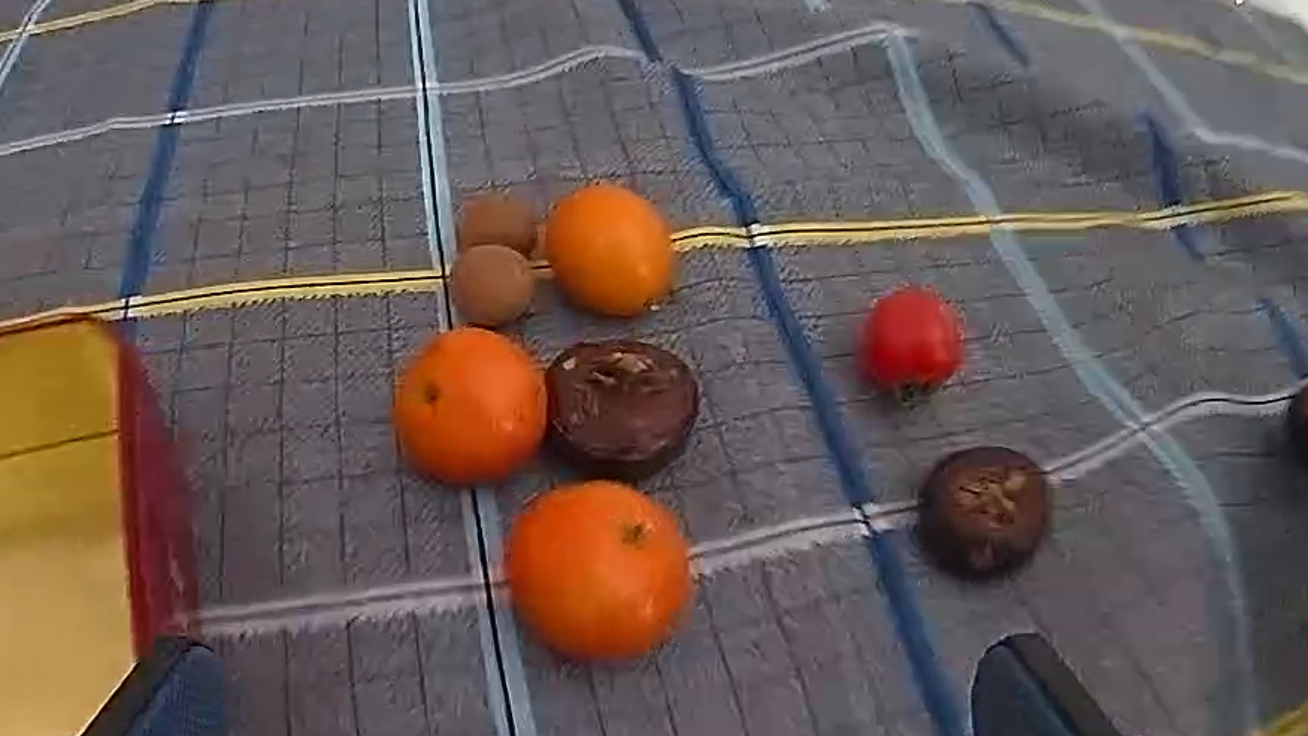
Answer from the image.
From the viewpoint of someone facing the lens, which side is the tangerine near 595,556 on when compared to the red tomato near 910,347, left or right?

right

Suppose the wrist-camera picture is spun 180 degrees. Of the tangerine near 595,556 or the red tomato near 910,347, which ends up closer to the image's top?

the tangerine

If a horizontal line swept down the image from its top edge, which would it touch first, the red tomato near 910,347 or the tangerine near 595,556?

the red tomato

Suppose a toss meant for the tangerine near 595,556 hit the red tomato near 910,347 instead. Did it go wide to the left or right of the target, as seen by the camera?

right

